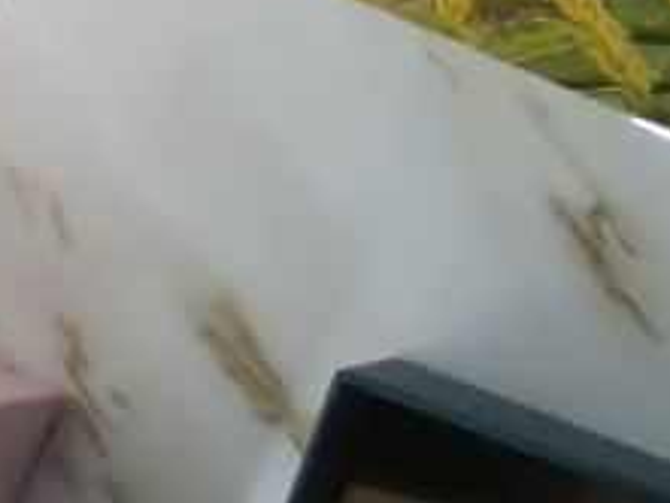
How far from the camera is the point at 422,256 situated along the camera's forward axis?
35.3 centimetres

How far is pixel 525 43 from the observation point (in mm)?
350

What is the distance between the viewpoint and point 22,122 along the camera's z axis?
14.81 inches

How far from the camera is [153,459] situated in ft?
1.198

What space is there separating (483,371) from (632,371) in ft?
0.125

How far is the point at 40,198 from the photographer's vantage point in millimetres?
374

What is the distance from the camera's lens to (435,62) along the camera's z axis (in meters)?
0.355

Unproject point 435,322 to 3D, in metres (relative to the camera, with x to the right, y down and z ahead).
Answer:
(0.026, 0.018, 0.352)

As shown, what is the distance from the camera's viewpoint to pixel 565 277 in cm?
34.6

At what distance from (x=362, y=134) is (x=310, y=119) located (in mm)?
14

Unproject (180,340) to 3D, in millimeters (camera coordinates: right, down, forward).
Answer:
(-40, 23, 365)

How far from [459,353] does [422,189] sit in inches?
1.71

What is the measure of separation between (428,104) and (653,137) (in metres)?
0.059

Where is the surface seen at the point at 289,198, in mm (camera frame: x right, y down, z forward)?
(-12, -14, 361)

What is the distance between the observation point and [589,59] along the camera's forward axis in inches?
13.64

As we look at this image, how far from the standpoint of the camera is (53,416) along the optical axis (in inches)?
14.49

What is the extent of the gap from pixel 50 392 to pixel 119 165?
0.202 ft
